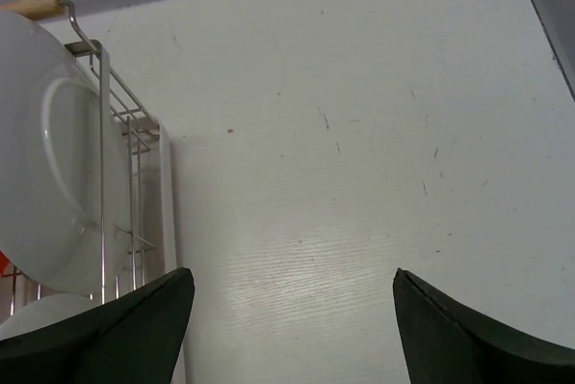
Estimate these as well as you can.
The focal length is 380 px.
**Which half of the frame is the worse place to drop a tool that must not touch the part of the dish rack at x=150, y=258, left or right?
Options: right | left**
left

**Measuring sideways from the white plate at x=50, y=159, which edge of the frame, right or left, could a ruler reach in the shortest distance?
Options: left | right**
left

